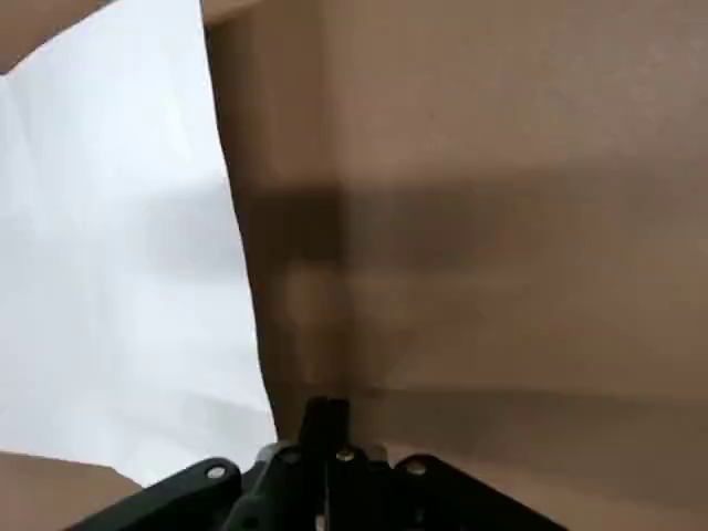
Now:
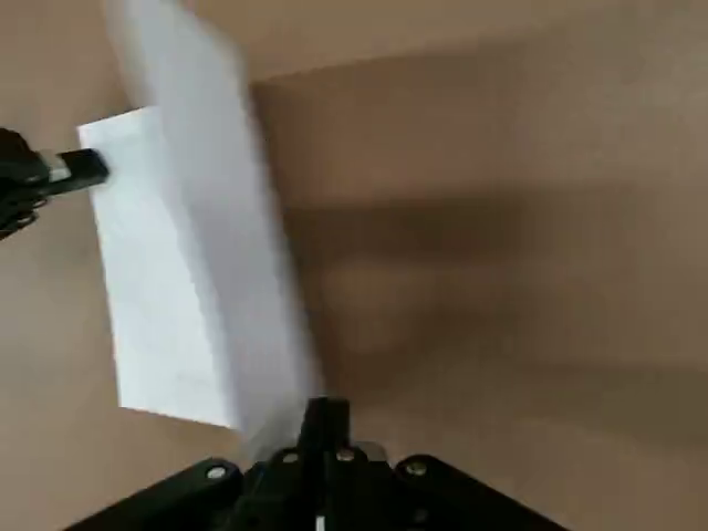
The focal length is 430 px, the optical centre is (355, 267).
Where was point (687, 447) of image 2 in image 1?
[479, 473]
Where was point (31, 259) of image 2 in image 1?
out of view
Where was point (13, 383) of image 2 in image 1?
out of view
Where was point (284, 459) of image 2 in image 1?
on the gripper
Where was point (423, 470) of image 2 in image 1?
on the gripper
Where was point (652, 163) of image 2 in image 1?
[415, 166]
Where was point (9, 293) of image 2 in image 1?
out of view
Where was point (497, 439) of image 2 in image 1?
hidden
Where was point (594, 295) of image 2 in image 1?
[380, 313]
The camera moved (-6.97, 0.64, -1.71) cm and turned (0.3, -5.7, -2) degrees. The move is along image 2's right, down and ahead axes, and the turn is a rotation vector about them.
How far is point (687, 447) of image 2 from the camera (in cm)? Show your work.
Same point in image 1: (479, 473)
Lens distortion: small
Without the rotation = (479, 473) rotated by (-0.3, 5.7, 2) degrees = (520, 488)
Parallax in x = 520 - 687 = -167 px
Pixels from centre = 520 - 355 = 165 px
Depth = (focal length * move right - pixels from centre * move ahead) / parallax = (430 * (-6.97) - 165 * (-1.71)) / (-167) = (-2997.1 - (-282.15)) / (-167) = -2714.95 / (-167) = 16.3 cm
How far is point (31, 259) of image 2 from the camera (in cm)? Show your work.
Same point in image 1: out of view, so can't triangulate
Depth: about 36.1 cm
